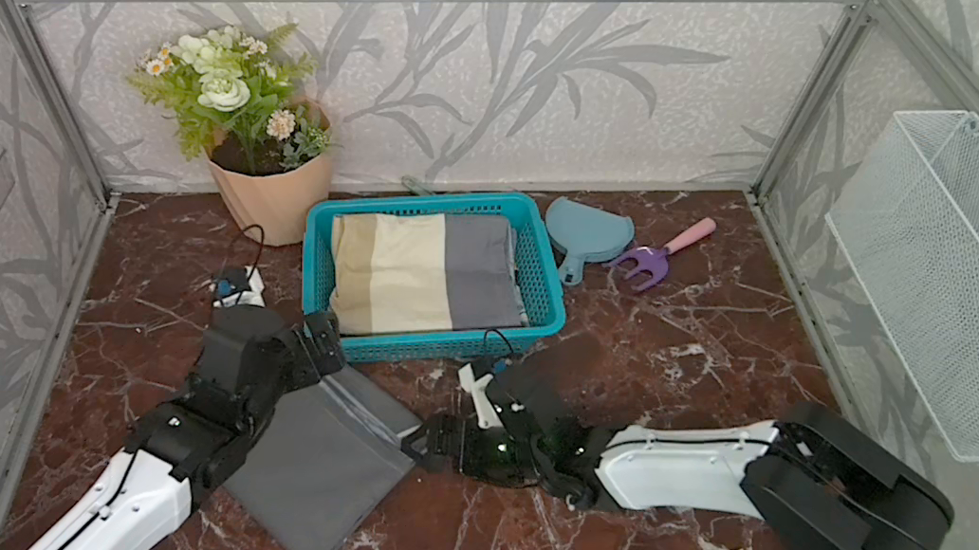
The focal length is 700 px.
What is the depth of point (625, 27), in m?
1.046
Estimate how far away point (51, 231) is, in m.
1.132
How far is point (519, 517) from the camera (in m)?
0.873
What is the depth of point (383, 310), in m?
0.987
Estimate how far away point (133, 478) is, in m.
0.530
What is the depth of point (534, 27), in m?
1.044
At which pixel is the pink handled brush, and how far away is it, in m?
(704, 227), 1.167 m
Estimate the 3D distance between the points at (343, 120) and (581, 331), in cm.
51.4
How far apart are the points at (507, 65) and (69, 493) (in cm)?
86.7
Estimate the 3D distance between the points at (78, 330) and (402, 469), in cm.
54.4
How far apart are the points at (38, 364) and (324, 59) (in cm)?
64.2
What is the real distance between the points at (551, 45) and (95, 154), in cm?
78.3
